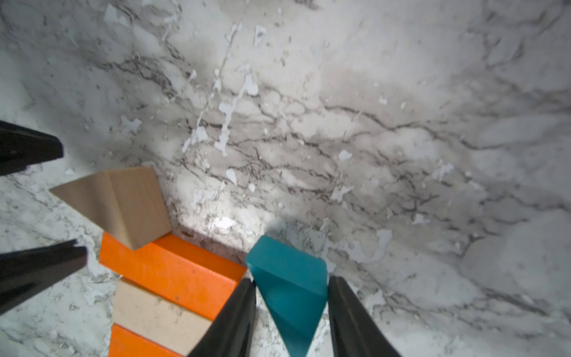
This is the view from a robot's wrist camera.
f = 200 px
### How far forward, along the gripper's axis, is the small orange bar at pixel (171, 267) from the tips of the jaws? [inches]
0.7 inches

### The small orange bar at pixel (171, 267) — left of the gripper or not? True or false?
True

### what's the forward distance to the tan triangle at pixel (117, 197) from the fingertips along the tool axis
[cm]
2.2 centimetres

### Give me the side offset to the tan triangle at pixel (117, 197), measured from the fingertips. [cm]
Left by 8.5 centimetres

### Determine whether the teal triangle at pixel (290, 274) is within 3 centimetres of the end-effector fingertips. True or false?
True

